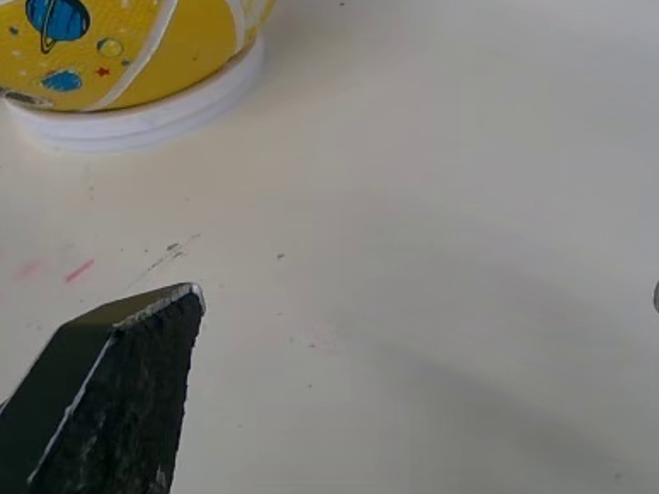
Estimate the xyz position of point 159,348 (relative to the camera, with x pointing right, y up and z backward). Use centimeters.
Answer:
(-2.2, -1.3, -8.6)

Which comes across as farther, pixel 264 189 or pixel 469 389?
pixel 264 189

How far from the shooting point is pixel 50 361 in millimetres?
71

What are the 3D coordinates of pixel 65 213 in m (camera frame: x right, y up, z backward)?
(-0.094, 0.012, -0.242)

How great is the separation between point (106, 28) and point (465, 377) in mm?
156

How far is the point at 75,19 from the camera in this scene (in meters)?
0.211

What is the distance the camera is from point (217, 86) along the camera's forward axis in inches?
10.70

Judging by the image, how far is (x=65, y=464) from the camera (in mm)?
62

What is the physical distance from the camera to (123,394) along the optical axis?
2.91 inches

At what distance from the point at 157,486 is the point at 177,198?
16.8cm

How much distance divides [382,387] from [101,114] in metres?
0.163

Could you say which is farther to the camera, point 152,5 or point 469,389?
point 152,5

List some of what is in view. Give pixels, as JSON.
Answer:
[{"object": "low white ring", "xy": [147, 116]}]

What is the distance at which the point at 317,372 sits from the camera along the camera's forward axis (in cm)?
17.2

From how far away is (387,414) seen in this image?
6.14 inches

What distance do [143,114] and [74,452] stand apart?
8.45 inches

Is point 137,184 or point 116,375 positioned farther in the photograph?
point 137,184

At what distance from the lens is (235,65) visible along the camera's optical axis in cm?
27.5
